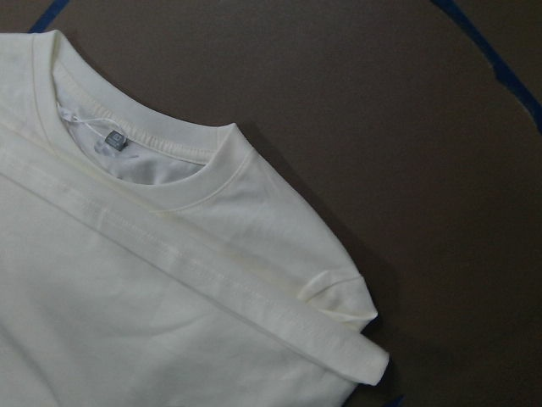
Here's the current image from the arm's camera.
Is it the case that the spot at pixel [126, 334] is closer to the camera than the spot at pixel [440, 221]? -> No.
